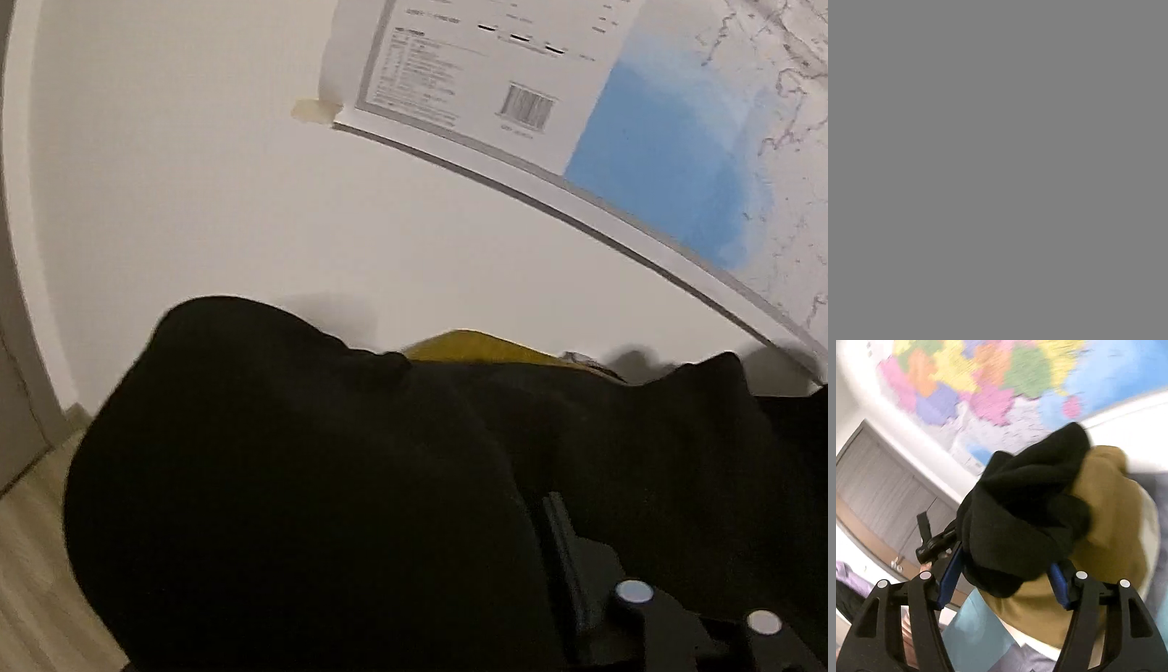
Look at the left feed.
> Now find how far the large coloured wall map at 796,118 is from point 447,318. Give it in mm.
It comes to 245 millimetres.
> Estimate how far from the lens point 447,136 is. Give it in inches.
About 9.4 inches from the camera.
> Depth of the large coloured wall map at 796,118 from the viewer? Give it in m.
It's 0.140 metres away.
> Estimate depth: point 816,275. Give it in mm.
166 millimetres, roughly.
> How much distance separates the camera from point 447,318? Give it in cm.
Around 29.4 centimetres.
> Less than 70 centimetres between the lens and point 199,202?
Yes
